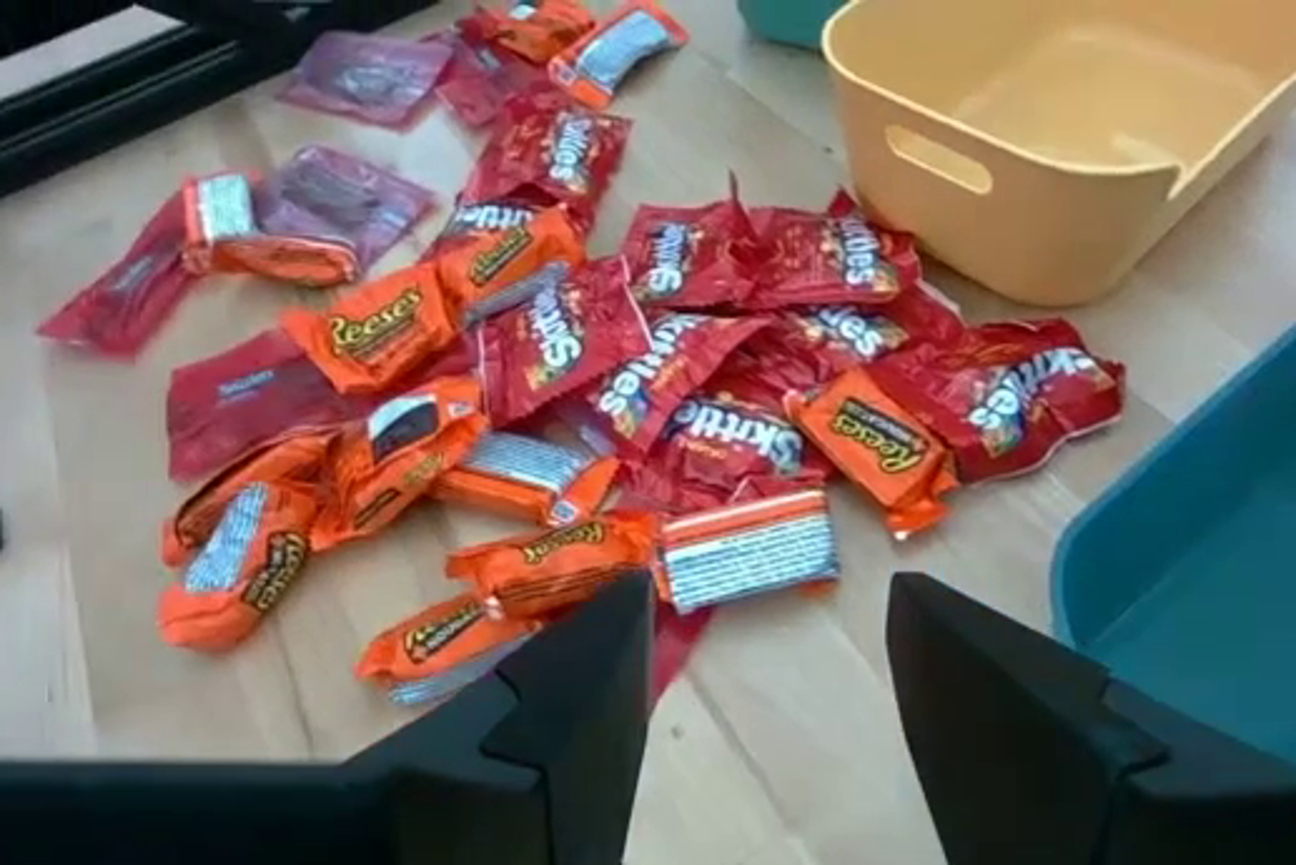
[request] Not the length, the width: how wide is the reddish packet @ (1008, 392)? Give it in inches. Round it. Just the number.
[reply] 3
[request] The orange wrapper @ (863, 429) — real length? Give it in inches. Round it. Just the number.
[reply] 2
[request] Work out how far the reddish packet @ (1008, 392) is from the camera's viewpoint. Give it in inches. Round it. Just the number.
[reply] 11
